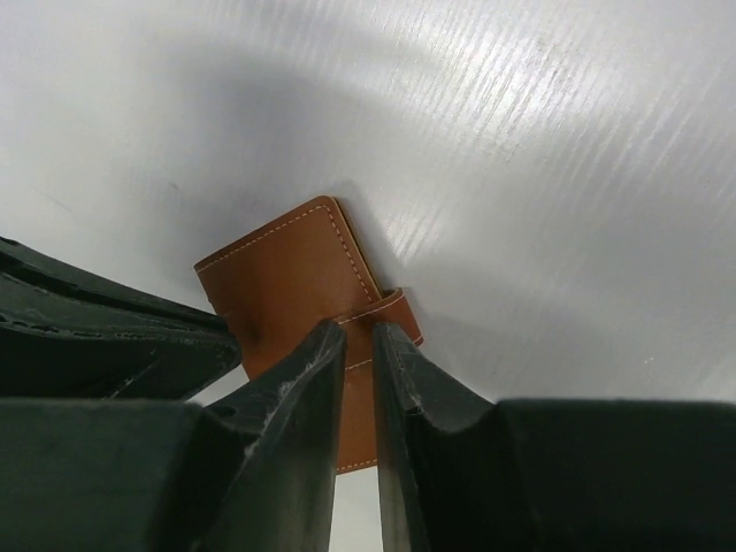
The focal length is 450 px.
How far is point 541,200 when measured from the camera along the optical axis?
0.507ft

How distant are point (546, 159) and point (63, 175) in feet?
0.764

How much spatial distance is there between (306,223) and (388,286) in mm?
42

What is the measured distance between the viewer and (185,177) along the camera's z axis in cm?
20.5

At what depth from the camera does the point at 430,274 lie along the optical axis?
17.5cm

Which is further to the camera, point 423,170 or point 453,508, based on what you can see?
point 423,170

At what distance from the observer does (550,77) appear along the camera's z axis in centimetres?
14.5

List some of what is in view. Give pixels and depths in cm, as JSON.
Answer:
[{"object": "strap", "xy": [391, 308], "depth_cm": 17.1}]

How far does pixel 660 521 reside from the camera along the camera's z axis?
0.095 feet

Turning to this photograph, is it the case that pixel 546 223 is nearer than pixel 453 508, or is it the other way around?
pixel 453 508

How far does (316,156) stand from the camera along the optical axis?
180 millimetres

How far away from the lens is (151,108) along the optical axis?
20.3 centimetres

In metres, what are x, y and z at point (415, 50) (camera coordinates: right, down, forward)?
(0.018, -0.078, 0.158)

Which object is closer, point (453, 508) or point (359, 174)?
point (453, 508)

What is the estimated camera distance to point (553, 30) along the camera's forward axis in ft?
0.465

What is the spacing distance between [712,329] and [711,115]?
0.219 feet

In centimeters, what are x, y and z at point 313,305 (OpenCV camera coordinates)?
(-2.1, 1.3, 17.9)

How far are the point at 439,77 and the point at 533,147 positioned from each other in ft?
0.133
